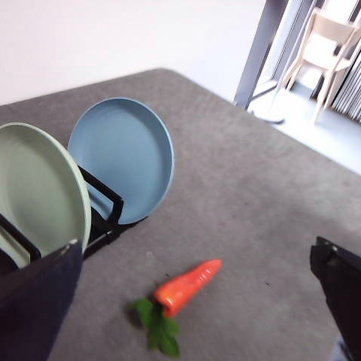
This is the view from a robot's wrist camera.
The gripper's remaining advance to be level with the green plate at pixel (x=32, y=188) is 12.8 inches.
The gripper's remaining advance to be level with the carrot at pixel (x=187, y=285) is 11.4 inches.
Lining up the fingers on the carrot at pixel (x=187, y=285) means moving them 0.7 inches left and 9.4 inches down.
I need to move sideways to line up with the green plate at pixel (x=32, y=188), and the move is 9.0 inches left.
